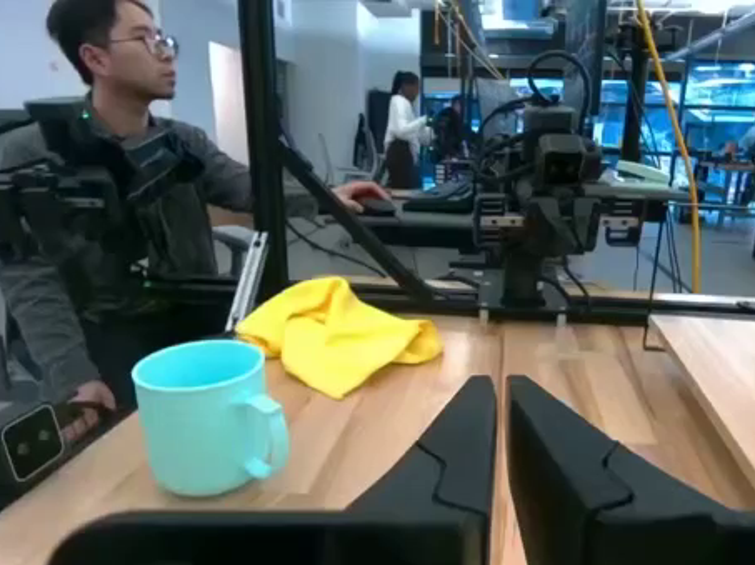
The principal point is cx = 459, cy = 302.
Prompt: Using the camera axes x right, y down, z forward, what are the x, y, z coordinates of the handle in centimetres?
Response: [-13.3, 11.1, 36.7]

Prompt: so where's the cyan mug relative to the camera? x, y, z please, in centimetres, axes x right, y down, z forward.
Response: [-15.8, 7.4, 35.1]

